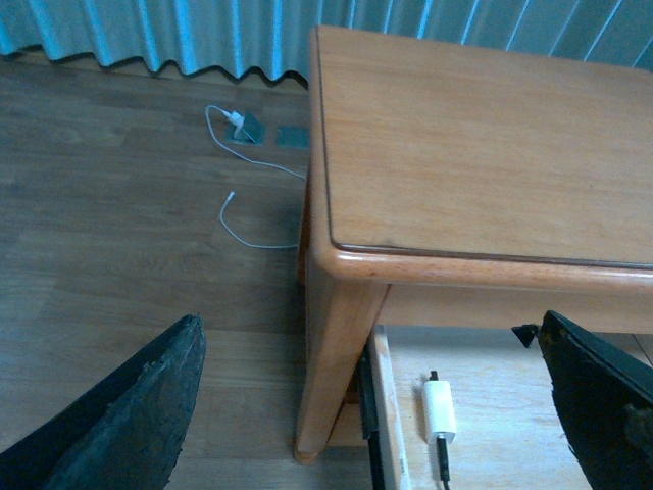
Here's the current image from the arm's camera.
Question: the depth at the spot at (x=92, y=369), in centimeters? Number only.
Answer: 69.8

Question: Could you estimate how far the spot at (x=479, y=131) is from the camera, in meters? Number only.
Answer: 0.384

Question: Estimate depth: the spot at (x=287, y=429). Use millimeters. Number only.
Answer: 667

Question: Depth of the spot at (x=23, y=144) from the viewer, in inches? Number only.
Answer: 42.7

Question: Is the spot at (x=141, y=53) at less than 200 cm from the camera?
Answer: Yes

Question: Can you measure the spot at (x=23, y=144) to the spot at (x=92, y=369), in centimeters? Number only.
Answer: 74.7

